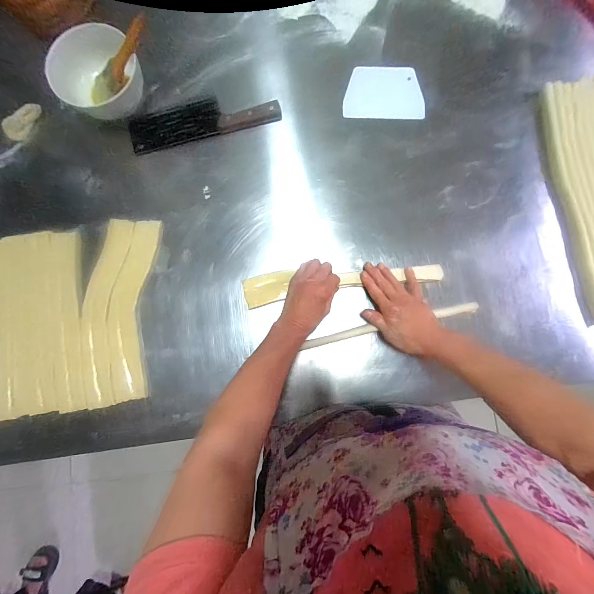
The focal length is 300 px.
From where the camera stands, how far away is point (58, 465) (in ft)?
4.398

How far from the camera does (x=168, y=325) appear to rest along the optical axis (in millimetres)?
534

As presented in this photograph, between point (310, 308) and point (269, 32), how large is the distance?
574mm

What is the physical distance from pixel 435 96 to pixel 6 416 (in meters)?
0.975

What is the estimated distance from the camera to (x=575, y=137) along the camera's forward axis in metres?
0.542

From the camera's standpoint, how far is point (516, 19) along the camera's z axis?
1.937 feet

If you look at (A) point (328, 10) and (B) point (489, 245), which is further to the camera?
(A) point (328, 10)

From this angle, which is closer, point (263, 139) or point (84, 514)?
point (263, 139)

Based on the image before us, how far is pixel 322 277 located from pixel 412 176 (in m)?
0.282

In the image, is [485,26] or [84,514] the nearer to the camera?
[485,26]

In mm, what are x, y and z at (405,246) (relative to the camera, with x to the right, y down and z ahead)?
(199, -94, 549)

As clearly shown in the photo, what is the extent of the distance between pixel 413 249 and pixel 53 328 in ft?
2.197

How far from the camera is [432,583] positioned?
0.158 m

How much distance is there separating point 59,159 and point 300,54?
533mm

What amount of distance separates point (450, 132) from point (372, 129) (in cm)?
15.0

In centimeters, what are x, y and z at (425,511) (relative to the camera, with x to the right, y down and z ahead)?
(8.3, 13.9, 19.4)

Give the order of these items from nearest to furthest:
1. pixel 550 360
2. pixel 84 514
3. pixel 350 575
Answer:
1. pixel 350 575
2. pixel 550 360
3. pixel 84 514

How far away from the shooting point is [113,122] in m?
0.555

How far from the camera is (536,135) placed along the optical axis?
0.564 metres

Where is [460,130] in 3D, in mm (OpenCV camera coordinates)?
(303, -309, 557)

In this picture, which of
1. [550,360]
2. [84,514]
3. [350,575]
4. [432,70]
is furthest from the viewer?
[84,514]

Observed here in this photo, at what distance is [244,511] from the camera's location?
0.874 feet

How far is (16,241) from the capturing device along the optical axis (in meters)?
0.551
